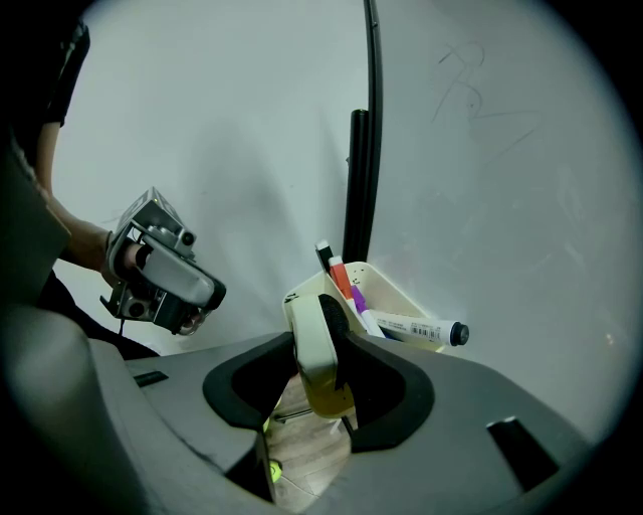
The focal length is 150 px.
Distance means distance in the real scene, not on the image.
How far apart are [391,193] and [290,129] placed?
559 mm

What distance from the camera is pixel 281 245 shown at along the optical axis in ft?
2.115

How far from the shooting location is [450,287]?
81 mm

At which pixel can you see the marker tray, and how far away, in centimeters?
[397,295], 13.1 centimeters

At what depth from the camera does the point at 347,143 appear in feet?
1.828

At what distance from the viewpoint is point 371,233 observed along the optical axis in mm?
160

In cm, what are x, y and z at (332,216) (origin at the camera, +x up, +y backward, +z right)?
(18.3, -68.2, 5.1)

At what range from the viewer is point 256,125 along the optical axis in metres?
0.409

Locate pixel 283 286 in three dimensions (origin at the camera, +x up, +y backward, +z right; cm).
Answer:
(-14.7, -73.5, -18.4)

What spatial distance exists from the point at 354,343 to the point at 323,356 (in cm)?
2.1

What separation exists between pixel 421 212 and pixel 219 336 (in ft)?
3.284

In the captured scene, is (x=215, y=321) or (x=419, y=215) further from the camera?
(x=215, y=321)

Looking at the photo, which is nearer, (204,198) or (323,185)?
(204,198)

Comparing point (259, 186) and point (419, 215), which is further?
point (259, 186)

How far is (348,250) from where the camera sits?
190 mm

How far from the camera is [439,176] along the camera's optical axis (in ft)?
0.254

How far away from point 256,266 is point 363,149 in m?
0.615

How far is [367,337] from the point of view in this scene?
0.310 feet
